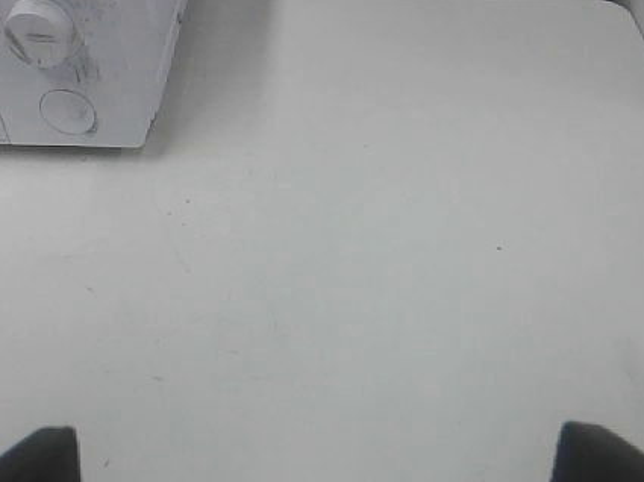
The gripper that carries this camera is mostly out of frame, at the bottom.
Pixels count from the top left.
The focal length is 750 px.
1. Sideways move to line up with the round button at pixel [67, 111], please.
left by 15.4cm
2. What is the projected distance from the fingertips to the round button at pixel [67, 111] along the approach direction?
around 40.7cm
